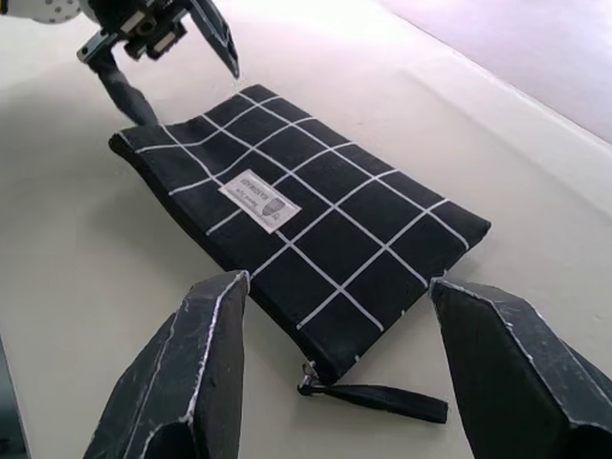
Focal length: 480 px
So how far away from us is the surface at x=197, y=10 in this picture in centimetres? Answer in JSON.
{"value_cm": 31.2}
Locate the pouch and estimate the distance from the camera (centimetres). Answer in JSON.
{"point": [296, 222], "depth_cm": 26.5}
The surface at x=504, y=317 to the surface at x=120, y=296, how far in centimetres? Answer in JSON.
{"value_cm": 23.3}
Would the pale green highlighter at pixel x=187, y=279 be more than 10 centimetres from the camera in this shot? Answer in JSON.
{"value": null}
